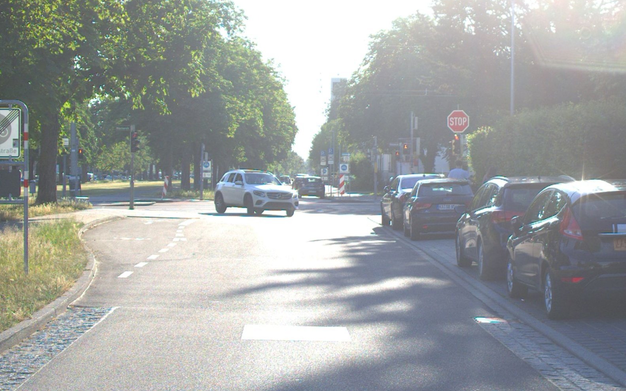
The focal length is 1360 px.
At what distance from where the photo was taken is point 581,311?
14.1m

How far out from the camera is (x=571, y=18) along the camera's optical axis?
48.2 m

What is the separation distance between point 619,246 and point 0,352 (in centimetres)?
632

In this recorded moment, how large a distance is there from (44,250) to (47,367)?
33.8 feet

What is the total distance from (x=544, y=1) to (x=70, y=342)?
3891 centimetres

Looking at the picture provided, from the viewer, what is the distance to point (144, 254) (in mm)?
24678

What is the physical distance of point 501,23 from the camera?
4873 cm

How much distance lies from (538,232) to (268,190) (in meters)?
34.2

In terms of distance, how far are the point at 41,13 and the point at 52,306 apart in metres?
13.0

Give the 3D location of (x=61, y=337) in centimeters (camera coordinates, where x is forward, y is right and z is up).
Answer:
(1280, -236, -133)

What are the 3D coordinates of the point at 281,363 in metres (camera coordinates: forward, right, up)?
(11.18, -0.26, -1.38)

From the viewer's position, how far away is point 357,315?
15.3 metres

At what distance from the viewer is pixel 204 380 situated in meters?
10.1

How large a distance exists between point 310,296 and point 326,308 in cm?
130

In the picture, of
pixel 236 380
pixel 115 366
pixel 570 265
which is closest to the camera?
pixel 236 380

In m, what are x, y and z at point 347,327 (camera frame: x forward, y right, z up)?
(13.93, 0.35, -1.35)

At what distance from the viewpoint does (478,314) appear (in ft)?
51.3

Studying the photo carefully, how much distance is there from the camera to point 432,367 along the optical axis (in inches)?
436

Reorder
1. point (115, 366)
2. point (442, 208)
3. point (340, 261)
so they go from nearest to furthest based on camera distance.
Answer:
point (115, 366) → point (340, 261) → point (442, 208)

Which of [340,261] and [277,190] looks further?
[277,190]

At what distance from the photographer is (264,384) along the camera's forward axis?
33.2 ft

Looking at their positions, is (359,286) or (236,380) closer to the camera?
(236,380)

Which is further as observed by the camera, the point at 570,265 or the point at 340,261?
the point at 340,261
